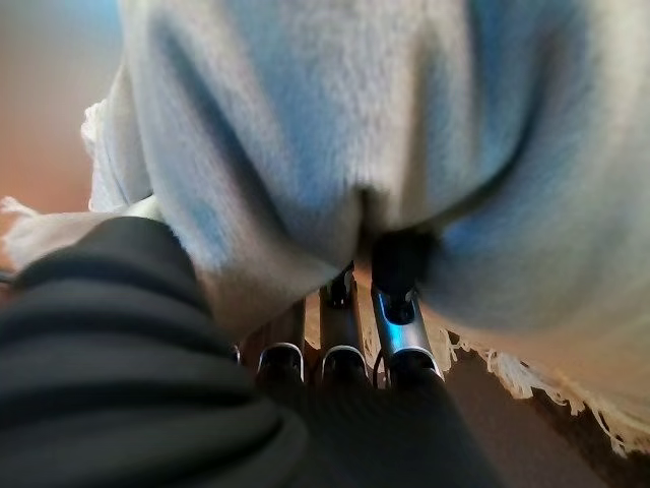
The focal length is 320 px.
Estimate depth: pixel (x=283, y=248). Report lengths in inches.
Roughly 3.0 inches

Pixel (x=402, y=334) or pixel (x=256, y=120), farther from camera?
Pixel (x=402, y=334)

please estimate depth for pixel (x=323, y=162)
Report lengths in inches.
Roughly 2.6 inches

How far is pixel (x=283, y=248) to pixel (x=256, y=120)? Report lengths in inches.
Roughly 1.2 inches

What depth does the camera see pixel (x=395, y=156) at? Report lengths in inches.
Roughly 2.5 inches

